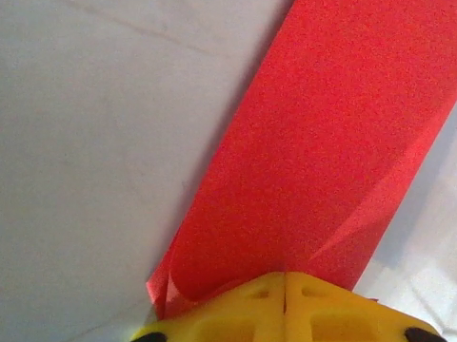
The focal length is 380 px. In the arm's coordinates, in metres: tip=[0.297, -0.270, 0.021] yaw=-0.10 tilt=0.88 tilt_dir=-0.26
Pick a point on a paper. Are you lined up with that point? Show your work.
Paper: pixel (345, 124)
Spot straight below the gripper: (274, 284)
Offset right in the image: about 0.022 m
Offset up in the image: about 0.038 m
Image right, in the arm's axes = (cos(yaw), sin(yaw)) = (cos(-0.10), sin(-0.10)) = (0.995, -0.100)
Image up, in the arm's axes = (-sin(yaw), cos(yaw)) = (0.100, 0.995)
Move = offset right * image right + offset up * image up = 0.022 * (0.995, -0.100) + 0.038 * (0.100, 0.995) = (0.026, 0.036) m
Goal = tip + move = (0.297, -0.270) + (0.026, 0.036) = (0.323, -0.234) m
Distance to move = sqrt(0.026^2 + 0.036^2) = 0.044 m
Lined up (within 0.02 m)? 0.044 >= 0.02, so no
